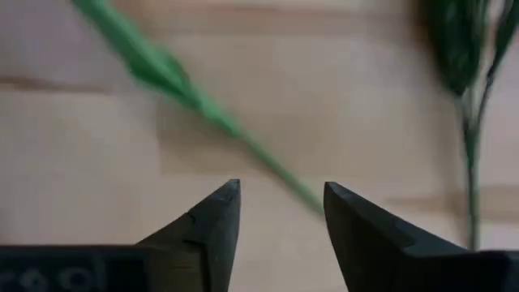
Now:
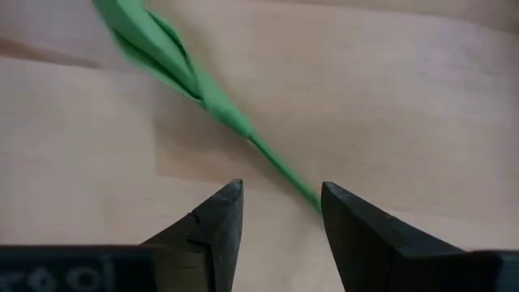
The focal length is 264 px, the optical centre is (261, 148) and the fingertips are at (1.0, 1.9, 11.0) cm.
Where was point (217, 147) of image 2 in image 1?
[213, 146]
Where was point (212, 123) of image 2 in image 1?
[207, 128]
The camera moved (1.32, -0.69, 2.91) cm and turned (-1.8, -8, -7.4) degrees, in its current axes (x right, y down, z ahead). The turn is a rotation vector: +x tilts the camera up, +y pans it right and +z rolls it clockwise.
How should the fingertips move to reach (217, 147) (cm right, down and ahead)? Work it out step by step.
In image 1: (213, 146)
Lens distortion: small
Without the rotation = (213, 146) rotated by (1.8, 8, 7.4) degrees = (251, 134)
Disparity in x = 251 - 217 = 34 px
Pixels from centre = 251 - 261 = -10 px
Depth = (focal length * move right - pixels from centre * move ahead) / disparity = (264 * 1.32 - (-10) * 2.91) / 34 = (348.48 - (-29.1)) / 34 = 377.58 / 34 = 11.1 cm
Right of the camera = (x - centre x) * depth / focal length = (217 - 261) * 11.1 / 264 = -1.8 cm
Down from the camera = (y - centre y) * depth / focal length = (147 - 148) * 11.1 / 264 = 0.0 cm
Offset = (right, down, depth) - fingertips = (-1.8, 0.0, 11.1) - (1.0, 1.9, 11.0) = (-2.8, -1.9, 0.1) cm
Would the fingertips close on that exact spot? maybe
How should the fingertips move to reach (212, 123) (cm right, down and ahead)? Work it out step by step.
In image 1: (207, 128)
Lens distortion: small
Without the rotation = (207, 128) rotated by (1.8, 8, 7.4) degrees = (248, 116)
Disparity in x = 248 - 212 = 36 px
Pixels from centre = 248 - 261 = -13 px
Depth = (focal length * move right - pixels from centre * move ahead) / disparity = (264 * 1.32 - (-13) * 2.91) / 36 = (348.48 - (-37.83)) / 36 = 386.31 / 36 = 10.7 cm
Right of the camera = (x - centre x) * depth / focal length = (212 - 261) * 10.7 / 264 = -2.0 cm
Down from the camera = (y - centre y) * depth / focal length = (123 - 148) * 10.7 / 264 = -1.0 cm
Offset = (right, down, depth) - fingertips = (-2.0, -1.0, 10.7) - (1.0, 1.9, 11.0) = (-3.0, -2.9, -0.3) cm
Would the fingertips close on that exact spot? no
